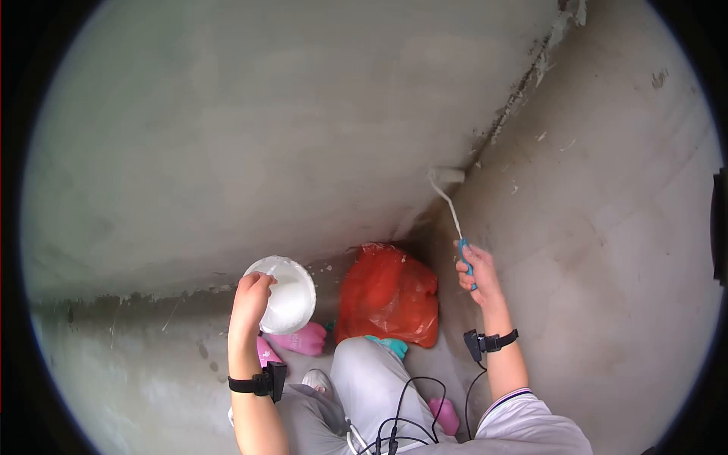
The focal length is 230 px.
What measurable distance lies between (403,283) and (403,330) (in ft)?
0.587

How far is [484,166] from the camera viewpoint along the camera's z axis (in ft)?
1.724

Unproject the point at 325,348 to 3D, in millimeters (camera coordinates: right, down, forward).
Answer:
(-189, 455, 775)

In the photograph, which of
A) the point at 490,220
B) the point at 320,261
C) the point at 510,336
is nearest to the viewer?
the point at 510,336

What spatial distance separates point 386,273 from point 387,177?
40.7 cm

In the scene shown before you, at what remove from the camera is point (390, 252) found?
85.1cm

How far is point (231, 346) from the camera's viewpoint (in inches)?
10.02

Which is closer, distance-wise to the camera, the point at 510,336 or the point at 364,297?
the point at 510,336

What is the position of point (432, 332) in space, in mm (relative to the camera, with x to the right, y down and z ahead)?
(212, 392, 794)

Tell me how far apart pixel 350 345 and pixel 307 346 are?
0.739 feet

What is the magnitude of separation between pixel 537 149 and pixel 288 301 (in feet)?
2.334

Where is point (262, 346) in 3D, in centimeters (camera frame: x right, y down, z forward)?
(-41.0, 42.8, 68.2)

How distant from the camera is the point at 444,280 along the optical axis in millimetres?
839

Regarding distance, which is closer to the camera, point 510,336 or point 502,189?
point 510,336

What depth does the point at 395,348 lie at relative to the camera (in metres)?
0.701

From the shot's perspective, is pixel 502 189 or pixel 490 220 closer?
pixel 502 189

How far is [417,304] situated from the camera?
79.4cm

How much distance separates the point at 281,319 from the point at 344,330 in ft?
1.022

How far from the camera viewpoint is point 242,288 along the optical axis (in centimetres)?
31.5

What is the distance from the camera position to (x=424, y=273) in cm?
81.3

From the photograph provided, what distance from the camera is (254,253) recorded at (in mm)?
732

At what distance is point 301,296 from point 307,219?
0.214m

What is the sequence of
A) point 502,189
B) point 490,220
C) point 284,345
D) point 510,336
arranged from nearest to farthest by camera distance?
point 510,336 → point 502,189 → point 490,220 → point 284,345
